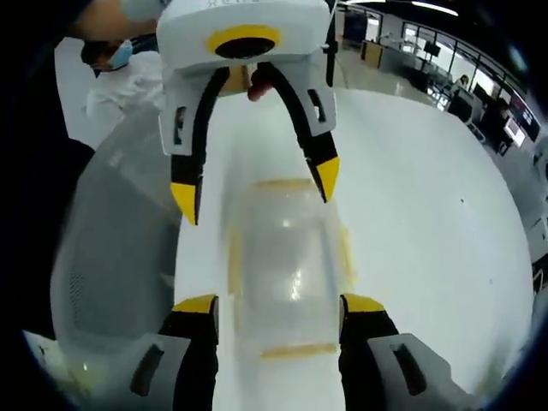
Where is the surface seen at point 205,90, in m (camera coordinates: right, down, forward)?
(-0.043, -0.073, 0.086)

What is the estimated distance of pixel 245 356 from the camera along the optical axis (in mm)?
175

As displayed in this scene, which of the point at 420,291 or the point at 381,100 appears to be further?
the point at 381,100

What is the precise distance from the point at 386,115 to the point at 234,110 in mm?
454

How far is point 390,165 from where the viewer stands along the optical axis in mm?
312

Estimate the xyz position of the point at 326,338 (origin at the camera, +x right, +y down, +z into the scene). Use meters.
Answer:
(0.062, 0.161, 0.181)

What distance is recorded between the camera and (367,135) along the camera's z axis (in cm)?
36.2

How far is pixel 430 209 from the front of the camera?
0.257 m

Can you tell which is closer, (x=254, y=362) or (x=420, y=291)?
(x=254, y=362)

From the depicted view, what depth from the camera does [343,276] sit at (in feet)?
0.724

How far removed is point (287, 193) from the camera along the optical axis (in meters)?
0.292

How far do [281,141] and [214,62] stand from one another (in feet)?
0.971

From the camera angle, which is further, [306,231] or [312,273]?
[306,231]

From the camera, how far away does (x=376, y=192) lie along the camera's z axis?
0.925 ft

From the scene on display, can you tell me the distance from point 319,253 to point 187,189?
0.185m

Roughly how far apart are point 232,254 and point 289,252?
0.081 metres

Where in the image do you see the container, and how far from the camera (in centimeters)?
(287, 257), 24.0 centimeters

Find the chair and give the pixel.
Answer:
(111,257)

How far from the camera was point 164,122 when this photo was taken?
3.58 inches
